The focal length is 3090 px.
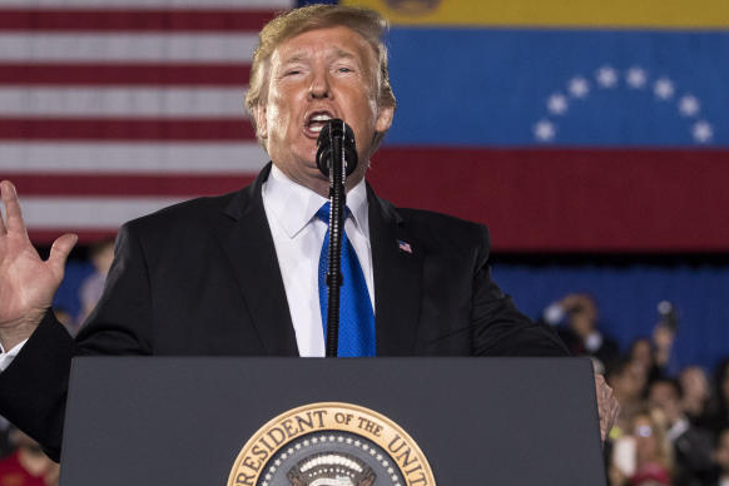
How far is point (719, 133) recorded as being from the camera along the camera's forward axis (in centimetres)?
2066

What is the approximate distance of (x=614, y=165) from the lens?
20602mm

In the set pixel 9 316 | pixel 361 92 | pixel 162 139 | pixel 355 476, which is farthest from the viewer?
pixel 162 139

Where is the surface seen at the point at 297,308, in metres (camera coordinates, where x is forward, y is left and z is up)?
(3.65, 0.08, -0.08)

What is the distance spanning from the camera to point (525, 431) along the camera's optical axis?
2769mm

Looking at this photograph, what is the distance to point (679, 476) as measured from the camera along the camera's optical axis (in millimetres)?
12945

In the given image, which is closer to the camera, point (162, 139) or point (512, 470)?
point (512, 470)

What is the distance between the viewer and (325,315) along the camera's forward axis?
3.62 meters

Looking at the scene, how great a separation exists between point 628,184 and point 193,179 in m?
2.97

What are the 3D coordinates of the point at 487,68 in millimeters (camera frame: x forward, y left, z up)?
(20814, -829, 1174)

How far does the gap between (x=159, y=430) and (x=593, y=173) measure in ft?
58.9

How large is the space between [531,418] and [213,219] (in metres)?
1.10

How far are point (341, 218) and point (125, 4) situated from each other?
56.2 ft

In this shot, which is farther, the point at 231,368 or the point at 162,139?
the point at 162,139

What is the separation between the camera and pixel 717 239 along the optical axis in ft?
67.6

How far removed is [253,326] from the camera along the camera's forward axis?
140 inches

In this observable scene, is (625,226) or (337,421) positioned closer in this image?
(337,421)

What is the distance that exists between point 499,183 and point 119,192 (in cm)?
260

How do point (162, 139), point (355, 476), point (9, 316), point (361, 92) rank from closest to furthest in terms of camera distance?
point (355, 476)
point (9, 316)
point (361, 92)
point (162, 139)

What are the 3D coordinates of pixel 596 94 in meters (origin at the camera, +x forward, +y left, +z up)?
(20.75, -1.56, 0.99)

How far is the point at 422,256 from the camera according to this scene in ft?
12.7

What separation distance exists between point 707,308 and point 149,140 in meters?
3.77

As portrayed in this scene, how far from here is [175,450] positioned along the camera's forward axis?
2.72 metres
